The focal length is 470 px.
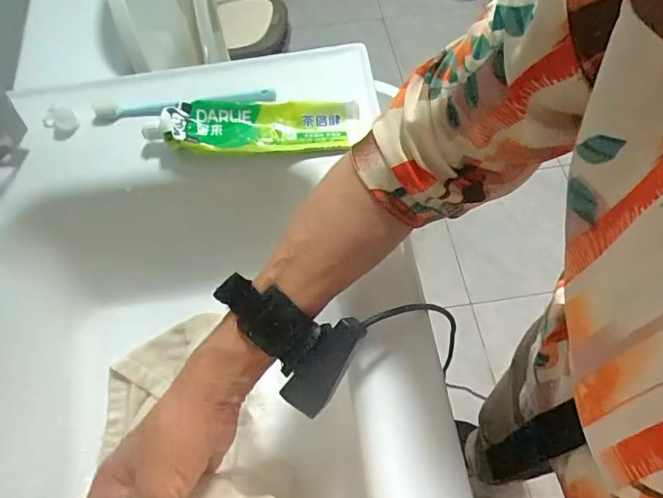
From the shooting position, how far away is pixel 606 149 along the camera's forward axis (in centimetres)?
20.2

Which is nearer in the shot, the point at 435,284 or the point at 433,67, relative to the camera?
the point at 433,67

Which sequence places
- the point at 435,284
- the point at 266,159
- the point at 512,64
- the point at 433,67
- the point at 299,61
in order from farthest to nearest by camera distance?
the point at 435,284, the point at 299,61, the point at 266,159, the point at 433,67, the point at 512,64

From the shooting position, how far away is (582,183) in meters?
0.222

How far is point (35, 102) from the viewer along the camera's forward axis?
0.472 m

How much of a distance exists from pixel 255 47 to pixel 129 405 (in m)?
1.058

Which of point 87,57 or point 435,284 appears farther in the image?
point 435,284

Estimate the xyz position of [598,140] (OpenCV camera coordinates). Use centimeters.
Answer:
(11.5, -4.7, 20.3)

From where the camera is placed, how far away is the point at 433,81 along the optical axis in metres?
0.278

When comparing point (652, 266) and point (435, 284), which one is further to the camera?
point (435, 284)

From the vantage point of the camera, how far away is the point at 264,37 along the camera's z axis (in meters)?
1.257

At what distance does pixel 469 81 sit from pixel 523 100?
3.2 cm

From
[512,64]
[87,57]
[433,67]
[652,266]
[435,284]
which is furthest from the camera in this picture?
[435,284]

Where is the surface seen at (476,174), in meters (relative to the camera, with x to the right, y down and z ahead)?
(0.092, -0.047, 0.297)

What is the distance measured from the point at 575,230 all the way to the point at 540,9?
4.09 inches

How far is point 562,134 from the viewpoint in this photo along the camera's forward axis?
0.243 meters

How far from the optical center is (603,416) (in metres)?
0.227

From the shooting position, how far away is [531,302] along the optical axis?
1.297m

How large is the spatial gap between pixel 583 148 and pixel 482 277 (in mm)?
1091

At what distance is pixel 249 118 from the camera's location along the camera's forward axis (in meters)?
0.446

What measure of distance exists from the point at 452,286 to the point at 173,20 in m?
0.910

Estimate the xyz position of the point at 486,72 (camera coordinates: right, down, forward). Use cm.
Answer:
(7.6, -8.6, 23.0)

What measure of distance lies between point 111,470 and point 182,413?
56mm
